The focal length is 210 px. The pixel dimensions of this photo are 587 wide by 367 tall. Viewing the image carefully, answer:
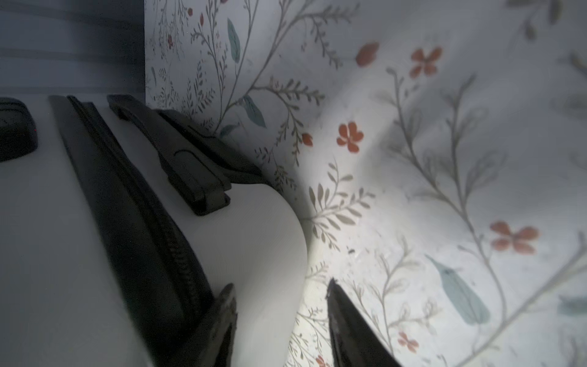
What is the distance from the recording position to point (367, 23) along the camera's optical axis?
0.326 feet

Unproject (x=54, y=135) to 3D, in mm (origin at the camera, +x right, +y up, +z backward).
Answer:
(-138, 25, -124)

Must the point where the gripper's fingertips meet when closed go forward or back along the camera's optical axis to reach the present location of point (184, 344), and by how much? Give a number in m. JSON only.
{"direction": "back", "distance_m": 0.031}

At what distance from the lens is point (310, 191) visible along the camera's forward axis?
0.154m

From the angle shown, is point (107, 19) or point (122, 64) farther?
point (122, 64)

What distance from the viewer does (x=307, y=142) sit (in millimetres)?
144

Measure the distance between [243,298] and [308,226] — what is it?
0.258 ft

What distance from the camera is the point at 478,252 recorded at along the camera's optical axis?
0.302 ft

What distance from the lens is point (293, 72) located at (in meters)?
0.137

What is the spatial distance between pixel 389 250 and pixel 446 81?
86 mm

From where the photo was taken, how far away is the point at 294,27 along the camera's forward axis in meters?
0.127

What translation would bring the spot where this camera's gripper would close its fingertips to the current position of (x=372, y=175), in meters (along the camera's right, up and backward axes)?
(0.052, 0.052, -0.023)

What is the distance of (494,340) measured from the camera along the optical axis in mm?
96

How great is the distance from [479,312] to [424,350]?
44 mm

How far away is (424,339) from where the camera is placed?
0.394ft

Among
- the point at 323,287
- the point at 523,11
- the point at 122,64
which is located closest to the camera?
the point at 523,11

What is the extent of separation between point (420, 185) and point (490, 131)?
3.2cm

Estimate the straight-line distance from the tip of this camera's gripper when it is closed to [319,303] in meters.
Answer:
0.106

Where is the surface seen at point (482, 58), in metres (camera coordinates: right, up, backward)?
(0.074, 0.042, -0.076)

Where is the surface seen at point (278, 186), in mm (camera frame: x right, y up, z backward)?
(-4, -6, -178)

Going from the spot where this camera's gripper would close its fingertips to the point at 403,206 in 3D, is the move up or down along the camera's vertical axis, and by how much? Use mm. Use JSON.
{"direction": "up", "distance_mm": 36}

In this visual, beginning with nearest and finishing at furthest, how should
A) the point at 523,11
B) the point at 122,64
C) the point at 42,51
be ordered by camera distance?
the point at 523,11 → the point at 42,51 → the point at 122,64

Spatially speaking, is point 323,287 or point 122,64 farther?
point 122,64

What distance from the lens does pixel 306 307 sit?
0.197m

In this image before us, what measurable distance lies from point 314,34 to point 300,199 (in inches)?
4.09

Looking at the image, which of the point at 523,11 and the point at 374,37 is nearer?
the point at 523,11

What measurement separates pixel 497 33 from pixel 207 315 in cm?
13.9
